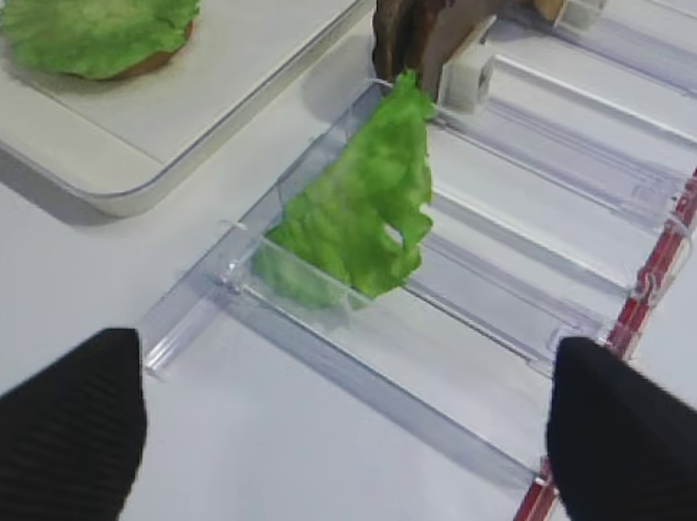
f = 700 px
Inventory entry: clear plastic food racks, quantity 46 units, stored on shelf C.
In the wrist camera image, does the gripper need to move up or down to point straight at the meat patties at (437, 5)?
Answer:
It's up.
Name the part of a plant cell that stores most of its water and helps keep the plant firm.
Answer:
The central vacuole
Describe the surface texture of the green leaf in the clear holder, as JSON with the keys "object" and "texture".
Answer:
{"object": "green leaf", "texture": "wrinkled"}
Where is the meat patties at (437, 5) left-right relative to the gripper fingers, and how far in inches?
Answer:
Probably 1.6 inches right.
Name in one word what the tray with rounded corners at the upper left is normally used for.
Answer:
Serving
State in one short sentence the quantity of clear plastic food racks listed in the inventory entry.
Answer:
The inventory lists 46 units.
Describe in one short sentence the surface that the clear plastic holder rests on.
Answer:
The holder rests on a smooth white surface.
